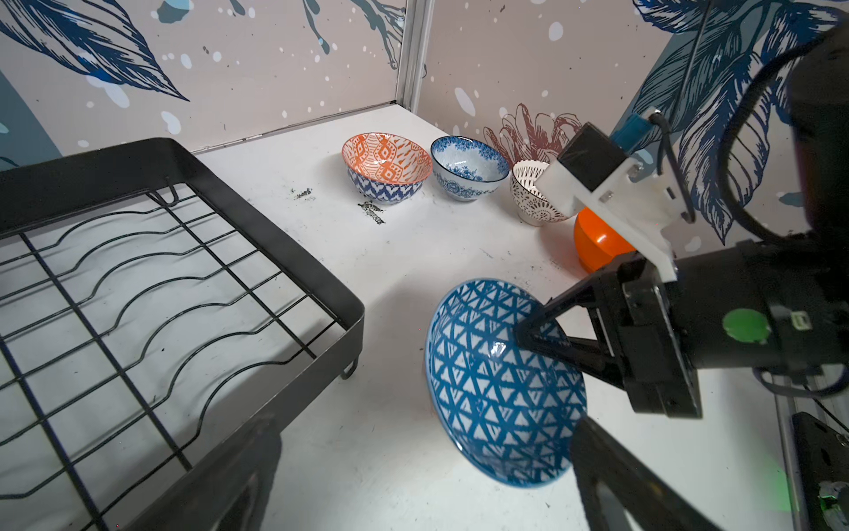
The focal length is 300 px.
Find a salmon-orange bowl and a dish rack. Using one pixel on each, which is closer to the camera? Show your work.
Salmon-orange bowl: pixel (390, 164), depth ≈ 44.2 cm
Dish rack: pixel (181, 328), depth ≈ 24.2 cm
Depths: 24.2 < 44.2
Closer: dish rack
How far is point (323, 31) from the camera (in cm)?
49.7
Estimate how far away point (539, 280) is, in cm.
37.7
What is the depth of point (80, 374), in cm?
20.6
